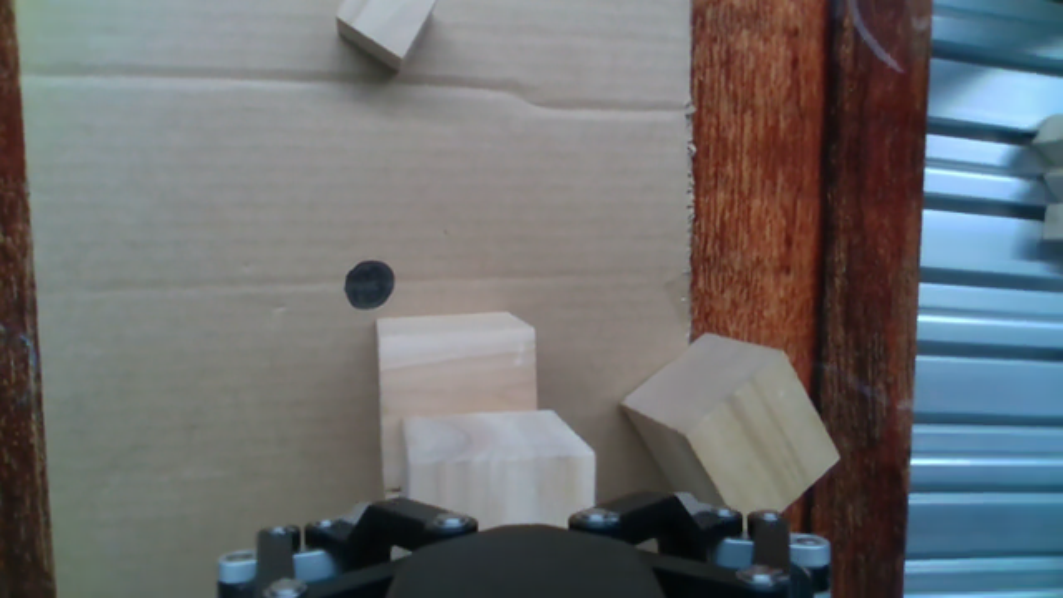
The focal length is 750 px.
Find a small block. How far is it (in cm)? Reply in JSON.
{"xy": [500, 465], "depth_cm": 23.5}
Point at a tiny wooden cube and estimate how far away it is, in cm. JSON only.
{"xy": [721, 412], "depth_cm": 31.6}
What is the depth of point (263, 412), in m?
0.333
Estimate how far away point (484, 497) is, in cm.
23.4
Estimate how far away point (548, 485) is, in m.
0.239
